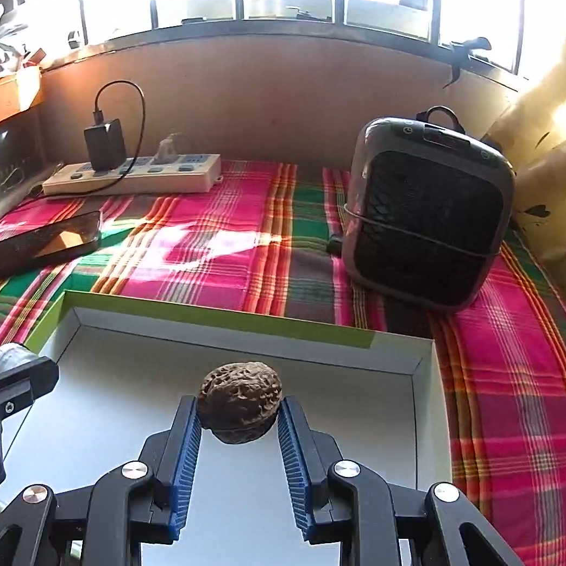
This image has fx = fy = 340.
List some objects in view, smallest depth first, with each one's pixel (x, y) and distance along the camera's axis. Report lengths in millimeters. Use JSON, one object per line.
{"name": "black portable speaker", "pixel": [428, 205], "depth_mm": 178}
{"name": "white power strip", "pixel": [189, 173], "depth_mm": 361}
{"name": "black power adapter", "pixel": [105, 144], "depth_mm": 365}

